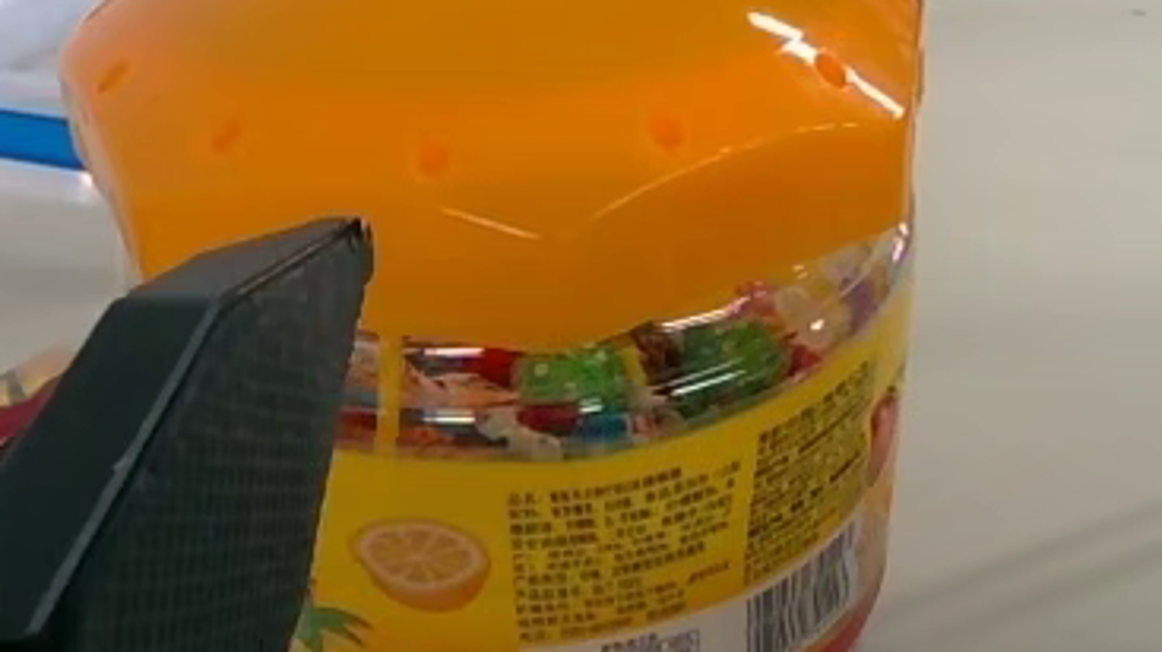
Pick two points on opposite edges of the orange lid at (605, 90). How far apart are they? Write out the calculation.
True span ≈ 11.7 cm
Edges: (68, 90), (916, 90)
Span in pixels = 916 − 68 = 848 px
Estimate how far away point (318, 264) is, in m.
0.091
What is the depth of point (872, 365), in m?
0.185
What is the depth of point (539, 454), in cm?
15.7
